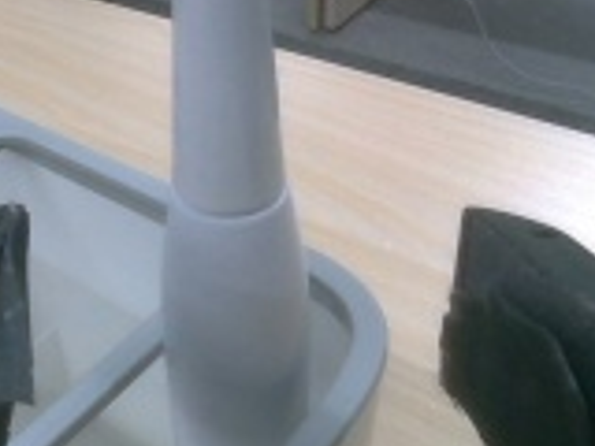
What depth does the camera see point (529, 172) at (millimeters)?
374
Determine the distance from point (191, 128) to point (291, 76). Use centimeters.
33.6
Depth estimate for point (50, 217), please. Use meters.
0.206
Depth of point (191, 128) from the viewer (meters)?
0.105
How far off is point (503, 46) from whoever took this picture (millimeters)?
1812
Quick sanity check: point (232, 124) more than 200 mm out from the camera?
no
